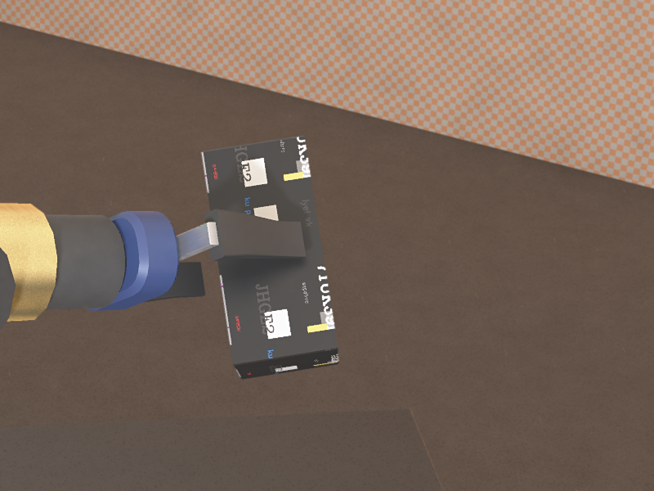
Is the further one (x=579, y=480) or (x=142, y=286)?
(x=579, y=480)

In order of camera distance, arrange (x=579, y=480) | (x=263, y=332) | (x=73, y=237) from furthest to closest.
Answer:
1. (x=579, y=480)
2. (x=263, y=332)
3. (x=73, y=237)

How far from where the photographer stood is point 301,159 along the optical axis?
3.545ft

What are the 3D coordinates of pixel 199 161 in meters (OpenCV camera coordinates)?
(-0.246, -0.161, 3.554)

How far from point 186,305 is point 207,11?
3.418 feet

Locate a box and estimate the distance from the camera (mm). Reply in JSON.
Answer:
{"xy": [273, 290], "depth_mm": 1067}

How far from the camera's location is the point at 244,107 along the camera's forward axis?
12.487 feet

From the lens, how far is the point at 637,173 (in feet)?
11.711

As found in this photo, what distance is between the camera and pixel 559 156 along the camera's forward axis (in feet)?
11.926

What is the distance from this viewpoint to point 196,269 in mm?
1131

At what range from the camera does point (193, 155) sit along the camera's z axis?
3576mm

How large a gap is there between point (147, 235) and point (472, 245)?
91.41 inches

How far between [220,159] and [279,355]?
120 mm

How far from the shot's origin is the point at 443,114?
3723 mm

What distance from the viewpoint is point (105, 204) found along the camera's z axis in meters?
3.360

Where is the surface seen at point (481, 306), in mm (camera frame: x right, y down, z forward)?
(259, 102, 3097)

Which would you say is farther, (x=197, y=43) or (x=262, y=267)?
(x=197, y=43)

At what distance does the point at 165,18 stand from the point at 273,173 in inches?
115.25
